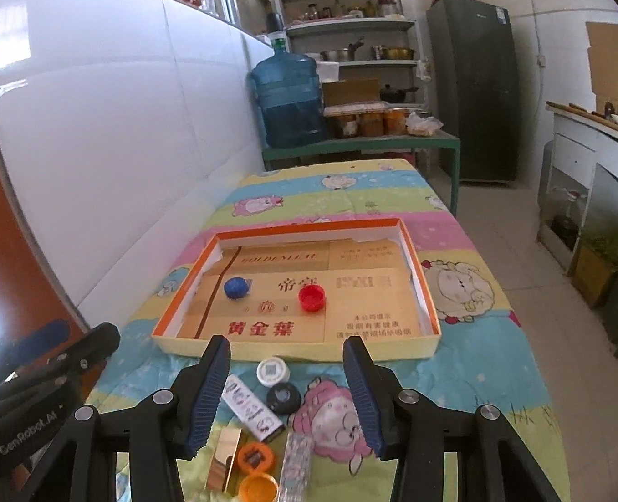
Looking at the surface at 495,151 and the box @ 428,310, what sits nearer the lens is the box @ 428,310.
Measured from the camera, the closer of the surface at 221,161 and the surface at 129,362 is the surface at 129,362.
The surface at 257,492 appears at a camera distance of 149 mm.
